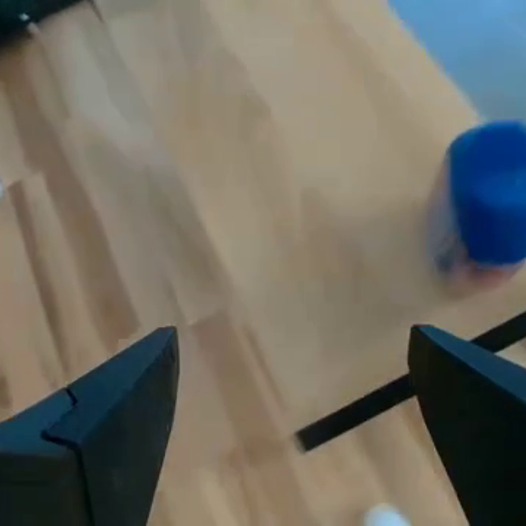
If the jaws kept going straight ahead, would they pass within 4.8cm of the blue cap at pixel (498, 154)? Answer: No
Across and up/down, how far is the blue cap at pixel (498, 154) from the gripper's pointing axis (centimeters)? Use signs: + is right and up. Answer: [9.5, 2.8]
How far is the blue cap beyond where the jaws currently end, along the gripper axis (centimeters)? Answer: 11.3
